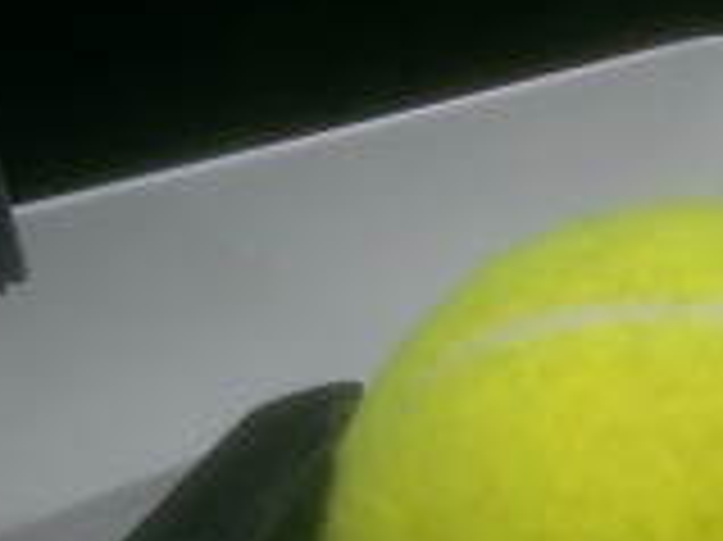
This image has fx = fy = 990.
Question: Distance of the surface at (129, 70) from the lens, in cm?
Answer: 105.1 cm

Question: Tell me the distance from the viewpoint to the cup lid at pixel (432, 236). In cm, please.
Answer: not found

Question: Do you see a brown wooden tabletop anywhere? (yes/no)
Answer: no

Question: Give a pixel on the bin, and its distance along the optical axis in cm.
Answer: (93, 311), 25.5 cm

